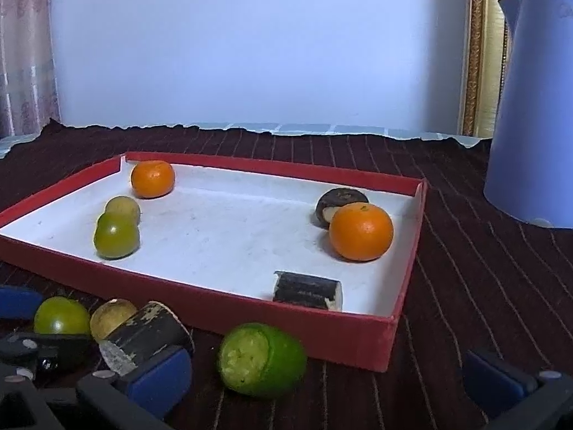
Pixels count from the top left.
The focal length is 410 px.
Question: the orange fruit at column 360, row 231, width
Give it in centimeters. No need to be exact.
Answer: I'd estimate 4cm.

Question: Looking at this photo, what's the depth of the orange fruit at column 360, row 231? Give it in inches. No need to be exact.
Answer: Somewhere near 10in.

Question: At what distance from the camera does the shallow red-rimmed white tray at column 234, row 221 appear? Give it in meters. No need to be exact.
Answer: Somewhere near 0.33m.

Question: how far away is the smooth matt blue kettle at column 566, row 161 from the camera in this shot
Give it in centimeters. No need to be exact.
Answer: It's 31cm away.

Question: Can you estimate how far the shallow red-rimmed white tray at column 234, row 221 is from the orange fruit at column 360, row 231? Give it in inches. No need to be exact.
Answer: Best guess: 5in.

